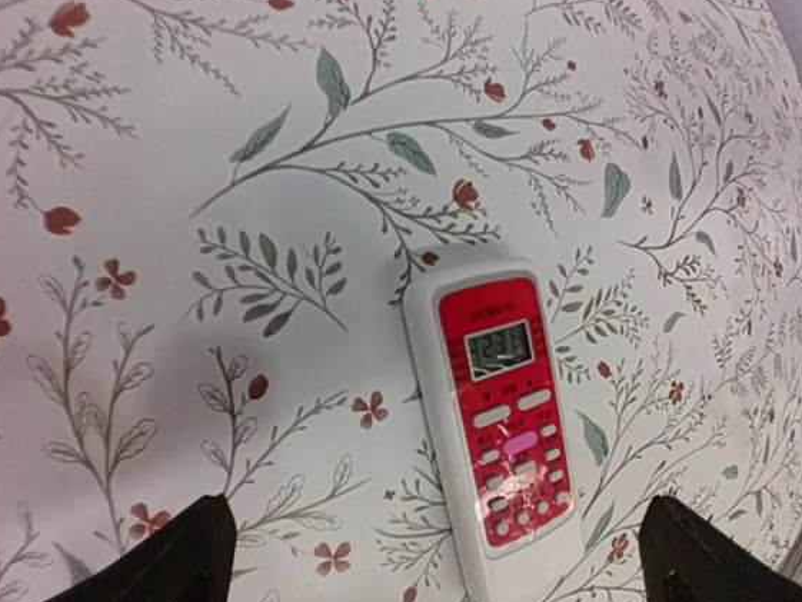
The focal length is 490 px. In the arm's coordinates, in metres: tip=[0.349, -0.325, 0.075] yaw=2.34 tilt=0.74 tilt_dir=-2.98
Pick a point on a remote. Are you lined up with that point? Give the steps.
Remote: at (505, 425)
Where the gripper would land if lowered vertically: (342, 467)
Gap right in the image ≈ 0.054 m
Gap up in the image ≈ 0.014 m
Image right, in the arm's axes = (cos(yaw), sin(yaw)) = (cos(2.34), sin(2.34)) = (-0.696, 0.718)
Image up, in the arm's axes = (-sin(yaw), cos(yaw)) = (-0.718, -0.696)
Move = gap right * image right + gap up * image up = 0.054 * (-0.696, 0.718) + 0.014 * (-0.718, -0.696) = (-0.048, 0.029) m
New position = tip + move = (0.349, -0.325) + (-0.048, 0.029) = (0.301, -0.296) m
Distance to move = sqrt((-0.048)^2 + 0.029^2) = 0.056 m
Lined up (within 0.02 m)? 0.056 >= 0.02, so no
